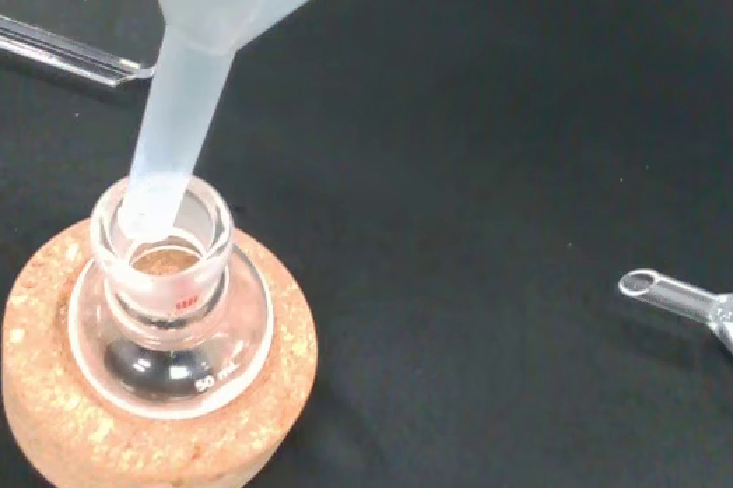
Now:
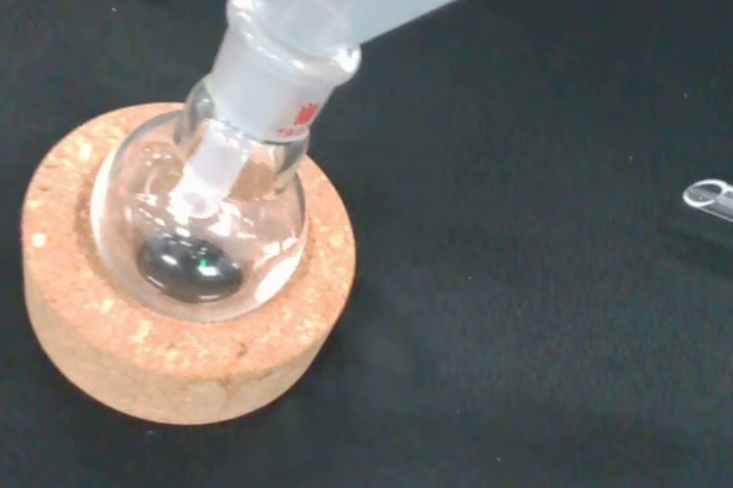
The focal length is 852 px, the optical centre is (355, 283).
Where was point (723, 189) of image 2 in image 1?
[656, 279]
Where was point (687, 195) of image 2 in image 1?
[622, 284]
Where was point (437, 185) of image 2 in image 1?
[388, 279]
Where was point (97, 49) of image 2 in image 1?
[60, 155]
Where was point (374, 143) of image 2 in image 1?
[328, 239]
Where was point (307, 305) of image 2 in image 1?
[263, 411]
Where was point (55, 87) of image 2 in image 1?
[18, 195]
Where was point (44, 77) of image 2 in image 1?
[7, 185]
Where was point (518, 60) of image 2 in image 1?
[464, 153]
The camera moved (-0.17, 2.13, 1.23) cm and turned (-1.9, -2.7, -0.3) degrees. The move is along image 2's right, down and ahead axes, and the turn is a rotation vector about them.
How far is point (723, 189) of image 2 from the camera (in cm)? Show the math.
Match in image 1: (656, 279)
Lens distortion: small
Without the rotation = (656, 279) rotated by (1.9, 2.7, 0.3) degrees = (702, 252)
Parallax in y = 252 - 189 = 63 px
Pixels from centre = 252 - 283 = -31 px
Depth = (focal length * move down - pixels from centre * move ahead) / parallax = (852 * 2.13 - (-31) * 1.23) / 63 = (1814.76 - (-38.13)) / 63 = 1852.89 / 63 = 29.4 cm
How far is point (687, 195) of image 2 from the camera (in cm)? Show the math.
Match in image 1: (622, 284)
Lens distortion: small
Without the rotation = (622, 284) rotated by (1.9, 2.7, 0.3) degrees = (667, 257)
Parallax in y = 257 - 195 = 62 px
Pixels from centre = 257 - 283 = -26 px
Depth = (focal length * move down - pixels from centre * move ahead) / parallax = (852 * 2.13 - (-26) * 1.23) / 62 = (1814.76 - (-31.98)) / 62 = 1846.74 / 62 = 29.8 cm
